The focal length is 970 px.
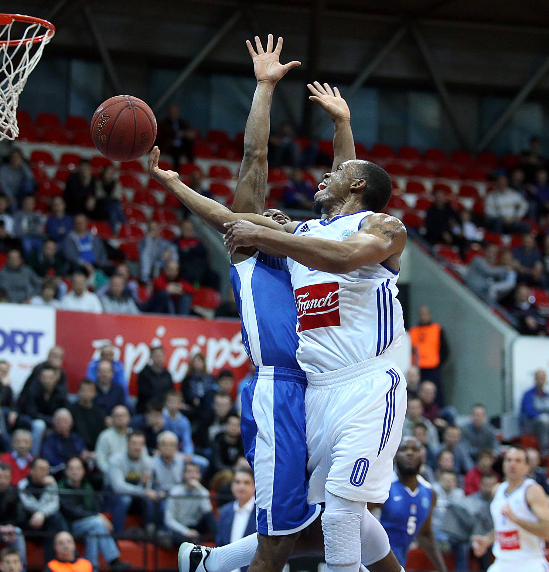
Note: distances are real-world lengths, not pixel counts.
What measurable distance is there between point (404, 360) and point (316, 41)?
8125mm

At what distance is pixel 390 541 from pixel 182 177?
35.1 ft

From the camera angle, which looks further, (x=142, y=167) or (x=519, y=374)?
(x=142, y=167)

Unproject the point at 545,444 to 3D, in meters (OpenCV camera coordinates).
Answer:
(3.53, 2.07, 12.67)

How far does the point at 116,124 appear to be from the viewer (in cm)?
523

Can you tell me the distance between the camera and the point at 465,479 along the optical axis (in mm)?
11129

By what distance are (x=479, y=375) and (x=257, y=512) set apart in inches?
394

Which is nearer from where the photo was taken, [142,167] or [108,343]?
[108,343]

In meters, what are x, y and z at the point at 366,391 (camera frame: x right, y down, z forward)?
(0.43, 0.49, 4.55)

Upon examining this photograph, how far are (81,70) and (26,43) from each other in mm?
13508

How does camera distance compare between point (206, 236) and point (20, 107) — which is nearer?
point (206, 236)

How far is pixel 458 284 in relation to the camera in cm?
1496

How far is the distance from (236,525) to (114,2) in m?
13.8

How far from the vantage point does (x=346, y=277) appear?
465 cm

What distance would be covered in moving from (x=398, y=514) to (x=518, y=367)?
6.85 m

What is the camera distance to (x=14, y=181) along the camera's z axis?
1422 cm

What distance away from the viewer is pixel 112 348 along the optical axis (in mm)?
10938

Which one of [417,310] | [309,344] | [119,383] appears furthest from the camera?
[417,310]

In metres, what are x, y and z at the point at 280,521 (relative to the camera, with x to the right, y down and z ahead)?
(0.03, 1.11, 4.59)

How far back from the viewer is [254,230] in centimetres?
432

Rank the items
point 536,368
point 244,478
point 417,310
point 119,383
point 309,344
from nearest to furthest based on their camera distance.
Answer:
point 309,344, point 244,478, point 119,383, point 536,368, point 417,310

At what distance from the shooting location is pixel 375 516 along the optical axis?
8286 millimetres

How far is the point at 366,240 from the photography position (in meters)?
4.46
